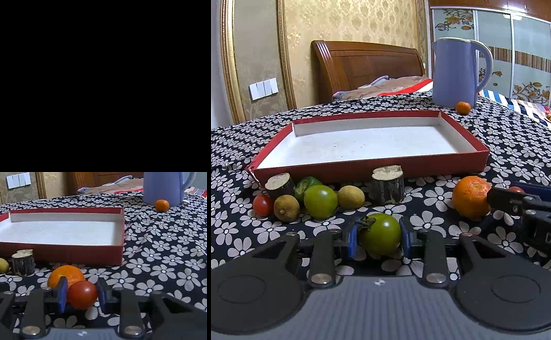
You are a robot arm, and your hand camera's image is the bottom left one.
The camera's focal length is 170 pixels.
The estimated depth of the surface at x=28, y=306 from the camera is 7.3 centimeters.
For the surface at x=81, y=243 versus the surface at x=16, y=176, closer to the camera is the surface at x=81, y=243.
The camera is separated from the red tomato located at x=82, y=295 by 12.9 centimeters.
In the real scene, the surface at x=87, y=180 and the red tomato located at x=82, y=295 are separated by 137.7 centimeters, point to point.
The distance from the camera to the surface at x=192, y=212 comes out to 47.3 centimeters.
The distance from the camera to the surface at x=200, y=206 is 53.2 centimeters.
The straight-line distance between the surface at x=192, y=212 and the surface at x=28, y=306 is 52.9 centimeters.
